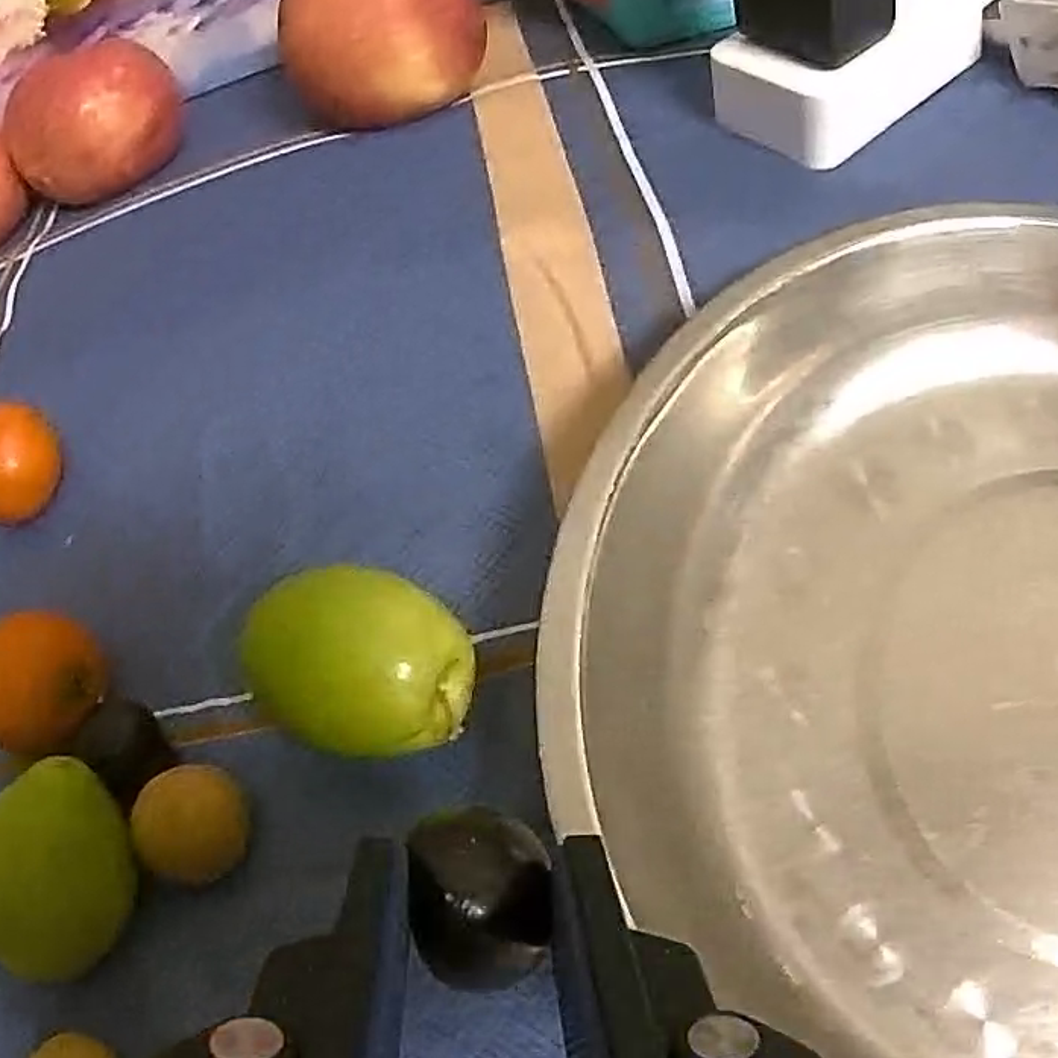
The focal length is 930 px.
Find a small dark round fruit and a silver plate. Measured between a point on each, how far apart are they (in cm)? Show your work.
Small dark round fruit: pixel (475, 867), depth ~ 12.0 cm
Silver plate: pixel (1032, 661), depth ~ 17.2 cm
Offset in the image plane ~ 12.1 cm
Depth offset = 17.2 - 12.0 = 5.2 cm
Total distance = sqrt(offset in the image plane**2 + depth offset**2) = sqrt(12.1**2 + 5.2**2) = 13.2 cm
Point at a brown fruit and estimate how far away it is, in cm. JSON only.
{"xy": [383, 31], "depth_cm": 27.0}
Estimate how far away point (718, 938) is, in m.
0.155
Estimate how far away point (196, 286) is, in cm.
29.0
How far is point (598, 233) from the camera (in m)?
0.247
